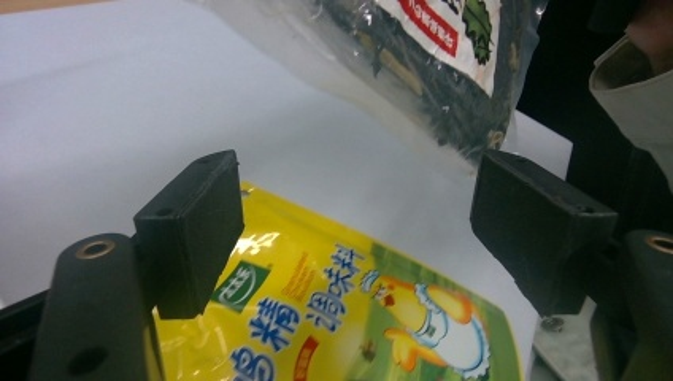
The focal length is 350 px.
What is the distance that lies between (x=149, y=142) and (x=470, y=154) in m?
0.220

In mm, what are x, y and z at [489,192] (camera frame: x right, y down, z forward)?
(44, 1, 99)

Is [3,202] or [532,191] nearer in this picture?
[532,191]

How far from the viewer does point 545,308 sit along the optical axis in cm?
8.2

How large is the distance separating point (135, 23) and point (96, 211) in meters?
0.255

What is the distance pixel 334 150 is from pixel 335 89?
0.097m

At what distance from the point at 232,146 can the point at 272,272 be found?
12.2 centimetres

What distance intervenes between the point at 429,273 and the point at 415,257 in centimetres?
1.7

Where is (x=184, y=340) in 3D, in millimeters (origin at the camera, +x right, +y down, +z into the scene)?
(-68, 68, 154)

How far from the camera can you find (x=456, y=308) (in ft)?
0.669

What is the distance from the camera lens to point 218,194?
9.0cm

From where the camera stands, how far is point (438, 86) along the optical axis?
6.49 inches

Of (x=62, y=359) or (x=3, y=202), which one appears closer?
(x=62, y=359)

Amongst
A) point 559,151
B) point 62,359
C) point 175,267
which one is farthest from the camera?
point 559,151

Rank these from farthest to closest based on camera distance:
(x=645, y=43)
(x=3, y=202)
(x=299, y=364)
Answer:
1. (x=645, y=43)
2. (x=3, y=202)
3. (x=299, y=364)

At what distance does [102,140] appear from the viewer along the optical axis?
0.788 ft

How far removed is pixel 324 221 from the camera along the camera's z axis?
0.236 metres

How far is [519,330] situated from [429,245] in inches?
3.12

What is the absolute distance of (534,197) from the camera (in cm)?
8.3

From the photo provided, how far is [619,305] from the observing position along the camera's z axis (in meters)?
0.067

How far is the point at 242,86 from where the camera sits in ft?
1.084

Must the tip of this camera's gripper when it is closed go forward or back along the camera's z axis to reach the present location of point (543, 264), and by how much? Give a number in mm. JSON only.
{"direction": "back", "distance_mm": 26}

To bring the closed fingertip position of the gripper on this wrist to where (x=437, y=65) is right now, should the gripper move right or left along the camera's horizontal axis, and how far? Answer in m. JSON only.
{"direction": "right", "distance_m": 0.043}

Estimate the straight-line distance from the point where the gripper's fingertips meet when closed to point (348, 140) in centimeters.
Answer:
21.3

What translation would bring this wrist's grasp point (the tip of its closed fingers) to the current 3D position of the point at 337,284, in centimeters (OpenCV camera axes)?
(-0.4, 5.7, 8.3)

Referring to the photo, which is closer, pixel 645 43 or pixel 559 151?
pixel 645 43

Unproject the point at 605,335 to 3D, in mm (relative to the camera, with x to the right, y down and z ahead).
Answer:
(54, 29, 68)
